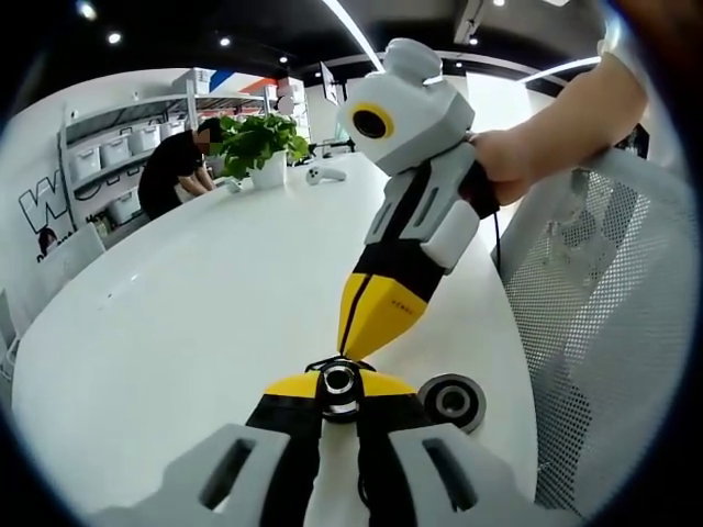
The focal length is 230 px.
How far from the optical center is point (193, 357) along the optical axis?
0.163 meters

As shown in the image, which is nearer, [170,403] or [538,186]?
[170,403]

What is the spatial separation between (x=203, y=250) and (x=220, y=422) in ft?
1.085

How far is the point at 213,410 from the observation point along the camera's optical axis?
0.398ft

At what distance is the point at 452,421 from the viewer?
9.1cm

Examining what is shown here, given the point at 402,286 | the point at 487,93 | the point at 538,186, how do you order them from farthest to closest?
the point at 487,93
the point at 538,186
the point at 402,286

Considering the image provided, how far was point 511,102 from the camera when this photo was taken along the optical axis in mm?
3319

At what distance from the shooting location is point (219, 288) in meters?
0.254

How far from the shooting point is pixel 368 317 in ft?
0.400

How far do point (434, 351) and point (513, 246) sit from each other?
0.182 meters

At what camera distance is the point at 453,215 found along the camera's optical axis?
108 mm

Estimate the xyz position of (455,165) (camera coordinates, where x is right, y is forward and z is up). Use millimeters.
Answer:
(62, 114, 58)

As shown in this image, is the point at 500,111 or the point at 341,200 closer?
the point at 341,200

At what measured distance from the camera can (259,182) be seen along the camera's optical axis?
0.760 metres

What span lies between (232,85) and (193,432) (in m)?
4.442

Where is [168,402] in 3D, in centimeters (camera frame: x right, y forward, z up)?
(-14.3, 12.0, -10.9)

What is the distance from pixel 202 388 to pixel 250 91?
4.655 meters
